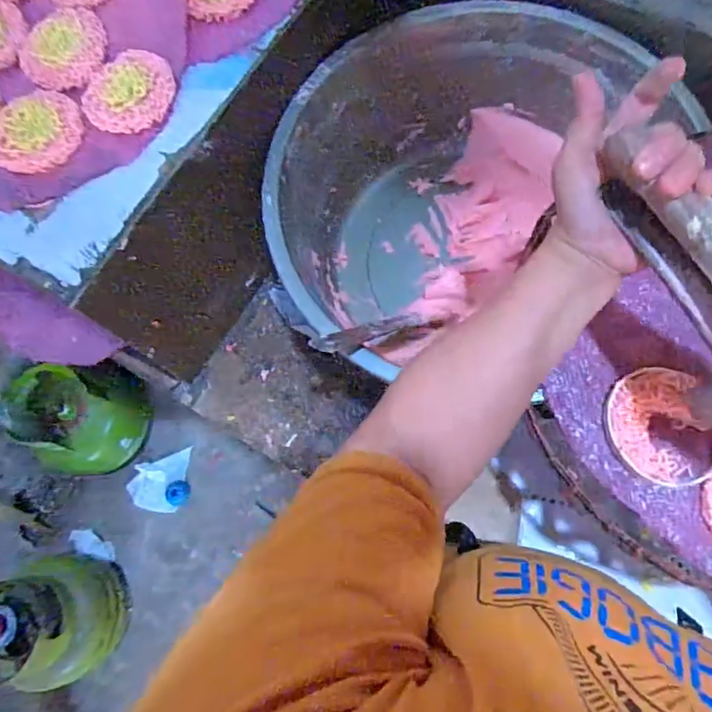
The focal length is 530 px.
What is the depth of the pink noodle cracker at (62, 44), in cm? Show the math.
Endpoints: (18, 51), (106, 51)
True size ≈ 7.6 cm
Apparent size = 106 − 18 = 88 px
Depth = focal length × true size ÷ apparent size = 530 × 7.6 ÷ 88 = 45.8 cm
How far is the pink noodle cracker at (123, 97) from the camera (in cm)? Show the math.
Endpoints: (81, 95), (176, 94)
True size ≈ 7.9 cm
Apparent size = √((176 − 81)² + (95 − 94)²) = 95 px
Depth = focal length × true size ÷ apparent size = 530 × 7.9 ÷ 95 = 44.1 cm
